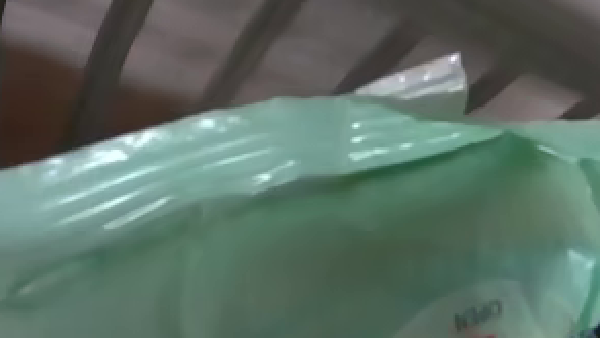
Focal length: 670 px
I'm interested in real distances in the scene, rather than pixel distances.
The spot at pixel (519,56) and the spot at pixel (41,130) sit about 16.8 centimetres from each other.
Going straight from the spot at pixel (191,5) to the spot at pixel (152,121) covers 6.2 centimetres.
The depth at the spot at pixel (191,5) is 19.0 centimetres.
